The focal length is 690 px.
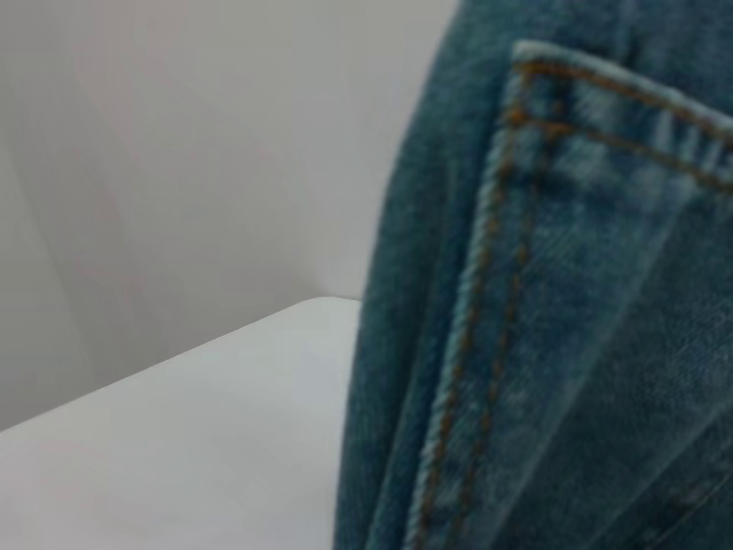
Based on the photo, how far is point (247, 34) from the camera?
24.78 inches

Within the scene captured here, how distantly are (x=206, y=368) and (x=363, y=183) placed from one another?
0.696 feet

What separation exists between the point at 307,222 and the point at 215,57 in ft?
0.583

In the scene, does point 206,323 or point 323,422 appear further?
point 206,323

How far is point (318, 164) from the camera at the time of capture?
0.642m

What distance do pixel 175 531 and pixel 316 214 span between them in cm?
35.7

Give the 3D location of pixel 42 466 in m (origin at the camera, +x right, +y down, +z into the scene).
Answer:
(-0.226, 0.130, 0.478)

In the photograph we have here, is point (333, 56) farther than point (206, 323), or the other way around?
point (206, 323)

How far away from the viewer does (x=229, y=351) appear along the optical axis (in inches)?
24.73

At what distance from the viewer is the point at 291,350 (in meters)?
0.599

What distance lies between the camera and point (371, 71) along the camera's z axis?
0.574 metres

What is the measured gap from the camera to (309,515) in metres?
0.362

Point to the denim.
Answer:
(550,345)

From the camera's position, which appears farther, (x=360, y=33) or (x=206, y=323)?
(x=206, y=323)

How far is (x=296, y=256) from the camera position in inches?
27.87

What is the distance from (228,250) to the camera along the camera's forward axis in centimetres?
76.6

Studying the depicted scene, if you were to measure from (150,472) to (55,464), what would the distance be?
0.086 meters

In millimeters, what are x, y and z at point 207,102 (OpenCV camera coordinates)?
(-165, -173, 693)
